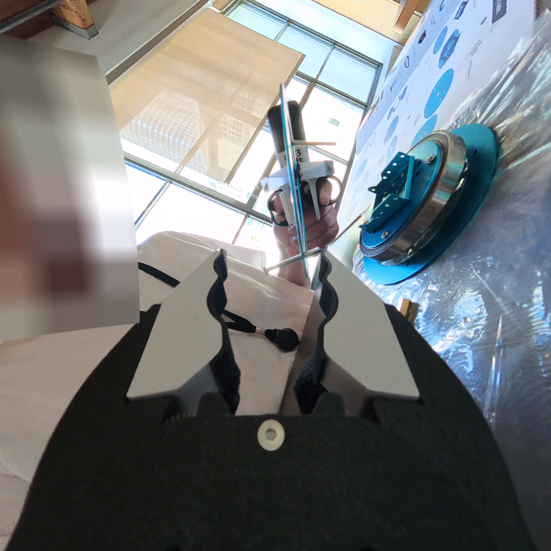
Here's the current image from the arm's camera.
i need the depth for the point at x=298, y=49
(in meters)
3.345
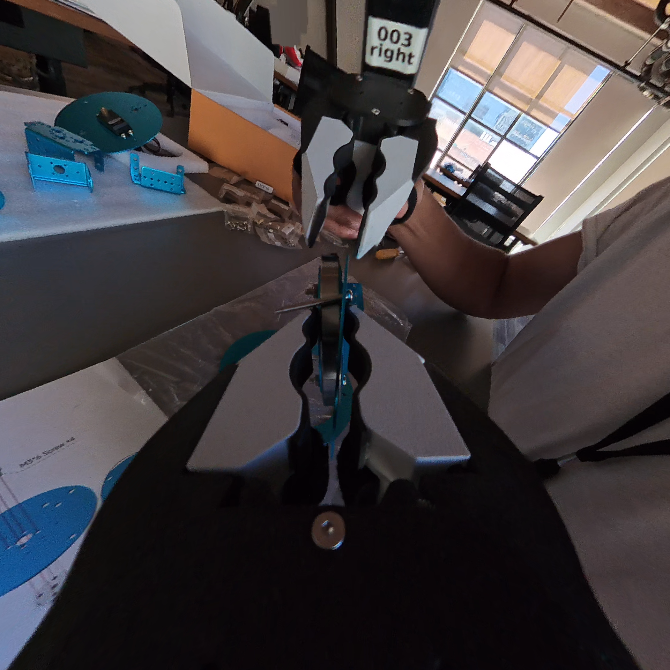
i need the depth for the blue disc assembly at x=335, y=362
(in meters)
0.135
